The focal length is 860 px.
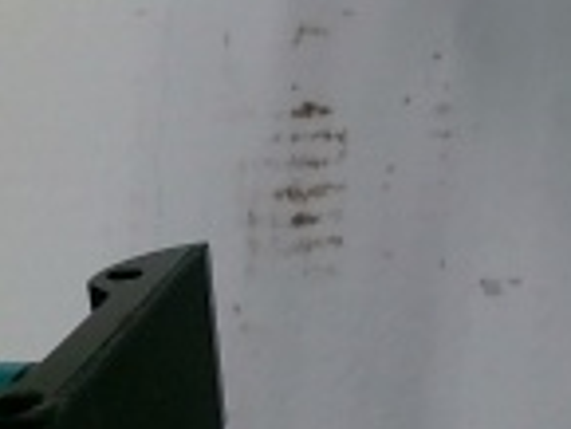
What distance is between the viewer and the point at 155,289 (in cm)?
9.5

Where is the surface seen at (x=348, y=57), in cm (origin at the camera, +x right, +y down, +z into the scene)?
(2.7, -6.5, 36.2)

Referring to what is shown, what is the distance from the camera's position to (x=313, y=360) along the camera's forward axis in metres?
0.347

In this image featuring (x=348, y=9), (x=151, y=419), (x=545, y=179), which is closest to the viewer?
(x=151, y=419)

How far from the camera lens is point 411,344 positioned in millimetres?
338

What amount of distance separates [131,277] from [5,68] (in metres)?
0.319

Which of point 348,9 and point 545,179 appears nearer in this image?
point 545,179

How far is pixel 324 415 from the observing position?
0.343 m

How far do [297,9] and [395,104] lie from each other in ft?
0.192

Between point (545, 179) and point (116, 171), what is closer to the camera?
point (545, 179)

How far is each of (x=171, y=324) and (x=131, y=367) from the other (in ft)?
0.035

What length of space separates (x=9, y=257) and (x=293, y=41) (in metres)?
0.149

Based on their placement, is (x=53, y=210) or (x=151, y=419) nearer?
(x=151, y=419)

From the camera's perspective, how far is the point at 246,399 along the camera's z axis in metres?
0.352

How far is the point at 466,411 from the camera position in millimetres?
329

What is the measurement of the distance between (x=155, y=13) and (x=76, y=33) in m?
0.035

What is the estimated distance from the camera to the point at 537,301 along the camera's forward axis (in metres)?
0.329

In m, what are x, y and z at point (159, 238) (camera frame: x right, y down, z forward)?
(-0.050, 0.011, 0.371)

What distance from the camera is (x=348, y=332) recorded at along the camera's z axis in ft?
1.133

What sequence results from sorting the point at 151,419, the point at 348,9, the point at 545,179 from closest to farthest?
1. the point at 151,419
2. the point at 545,179
3. the point at 348,9

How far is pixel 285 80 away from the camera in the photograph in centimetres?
36.7

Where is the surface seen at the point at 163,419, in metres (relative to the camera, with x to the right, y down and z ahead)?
(-0.013, 0.022, 0.093)

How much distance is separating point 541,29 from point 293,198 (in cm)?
12.3
